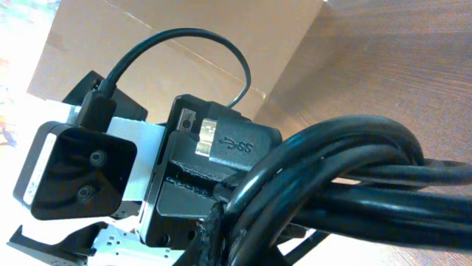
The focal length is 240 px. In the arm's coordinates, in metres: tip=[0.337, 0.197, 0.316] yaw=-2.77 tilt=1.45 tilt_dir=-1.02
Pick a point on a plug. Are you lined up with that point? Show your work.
Plug: at (237, 142)
Where the gripper would land if lowered straight down: below the image
Offset right in the image ≈ 0.013 m
Offset up in the image ≈ 0.030 m
Image right, in the arm's axes = (cos(yaw), sin(yaw)) = (cos(-2.77), sin(-2.77)) = (-0.932, -0.363)
Image up, in the arm's axes = (-sin(yaw), cos(yaw)) = (0.363, -0.932)
Move = offset right × image right + offset up × image up = 0.013 × (-0.932, -0.363) + 0.030 × (0.363, -0.932) = (-0.001, -0.033) m
New position = tip + move = (0.337, 0.197) + (-0.001, -0.033) = (0.336, 0.164) m
Length of the move = √((-0.001)² + (-0.033)²) = 0.033 m
Lined up (within 0.02 m)? 0.033 ≥ 0.02, so no
